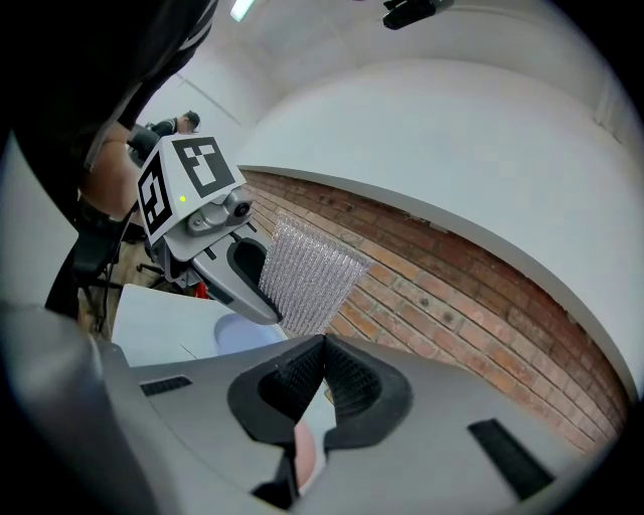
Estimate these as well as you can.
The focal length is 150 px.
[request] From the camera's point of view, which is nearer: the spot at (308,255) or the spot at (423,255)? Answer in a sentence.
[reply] That's the spot at (308,255).
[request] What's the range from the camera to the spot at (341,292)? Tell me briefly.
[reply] Close to 0.128 meters.
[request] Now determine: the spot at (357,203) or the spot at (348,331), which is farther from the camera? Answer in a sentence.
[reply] The spot at (357,203) is deeper.
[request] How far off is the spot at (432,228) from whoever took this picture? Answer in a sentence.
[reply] I'd say 0.457 meters.
